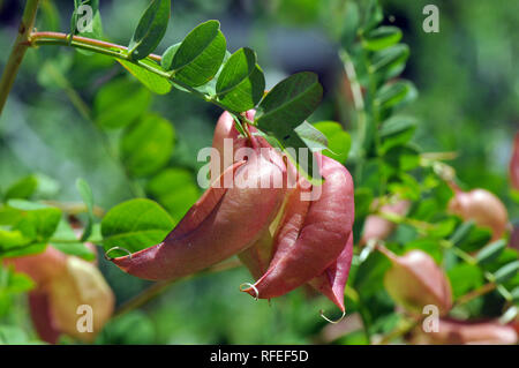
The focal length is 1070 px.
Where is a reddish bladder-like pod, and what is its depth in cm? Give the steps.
Location: (213, 224)
Endpoints: (140, 277), (280, 173)
Apparent size = √((280 − 140)² + (277 − 173)²) = 174 px
Actual size ≈ 4.4 cm
Depth = focal length × actual size ÷ apparent size = 1070 × 4.4 ÷ 174 = 27.1 cm
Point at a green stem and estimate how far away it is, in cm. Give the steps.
Location: (120, 55)
Endpoints: (35, 32), (252, 122)
Apparent size = √((252 − 35)² + (122 − 32)²) = 235 px
Actual size ≈ 6.3 cm
Depth = focal length × actual size ÷ apparent size = 1070 × 6.3 ÷ 235 = 28.7 cm
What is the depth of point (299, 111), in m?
0.28
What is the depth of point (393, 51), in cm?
39.1
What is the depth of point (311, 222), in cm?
27.4
